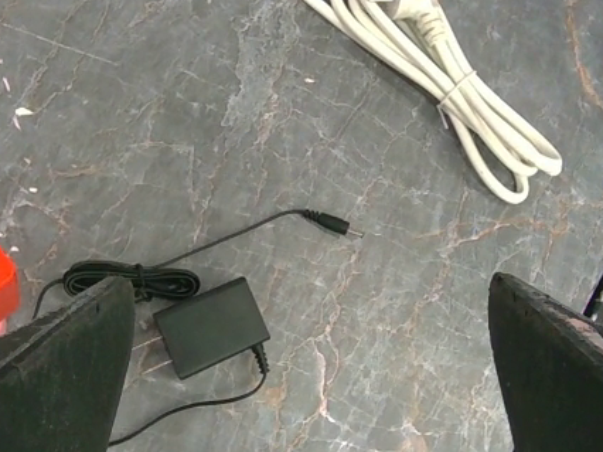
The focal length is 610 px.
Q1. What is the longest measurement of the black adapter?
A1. around 4.7cm

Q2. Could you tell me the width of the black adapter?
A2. around 3.4cm

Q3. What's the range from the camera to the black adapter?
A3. around 29.7cm

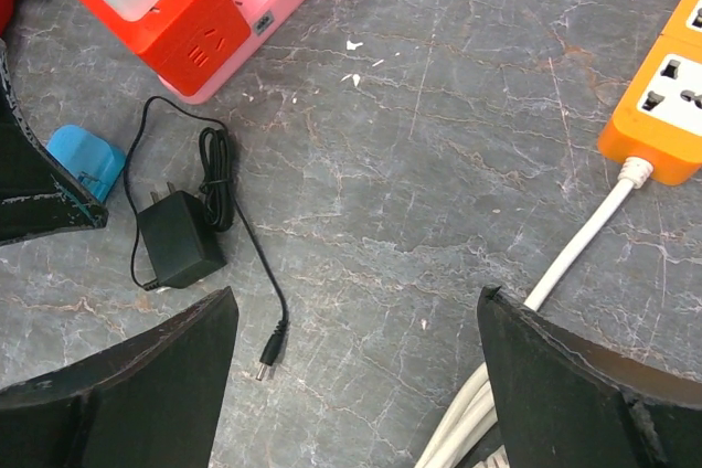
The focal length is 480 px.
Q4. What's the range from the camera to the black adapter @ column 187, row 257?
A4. around 27.6cm

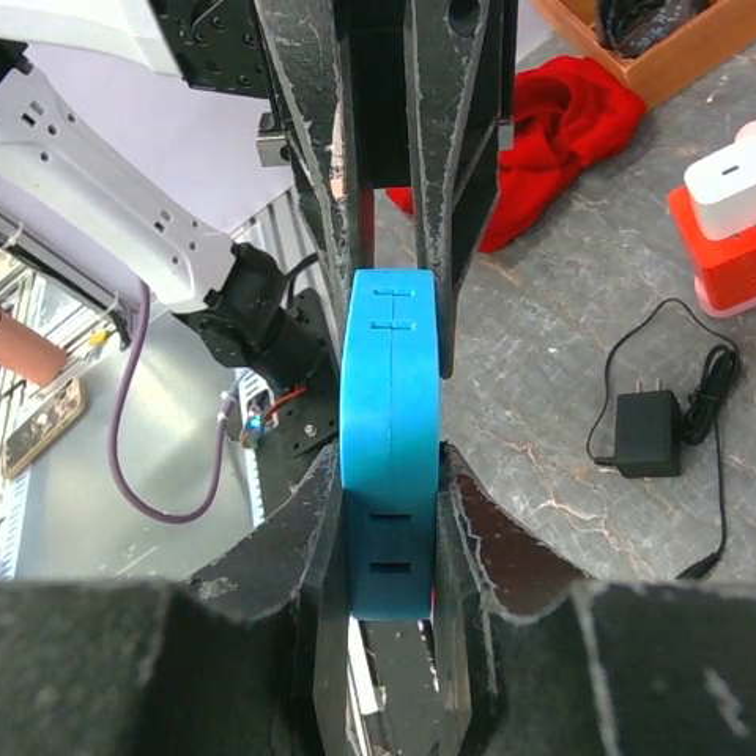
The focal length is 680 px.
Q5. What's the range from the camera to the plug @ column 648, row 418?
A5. around 41.9cm

